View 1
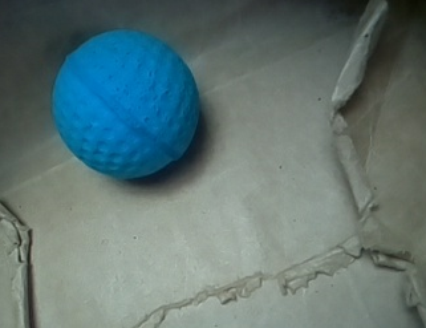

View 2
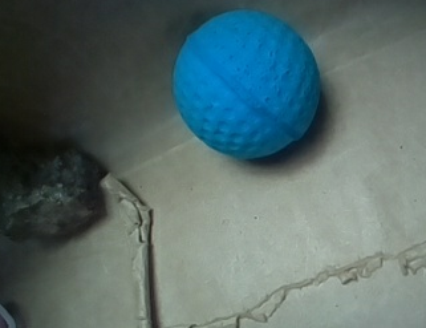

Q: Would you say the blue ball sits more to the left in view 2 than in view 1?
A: no
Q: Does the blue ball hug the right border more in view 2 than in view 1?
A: yes
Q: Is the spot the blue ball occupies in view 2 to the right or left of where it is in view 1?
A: right
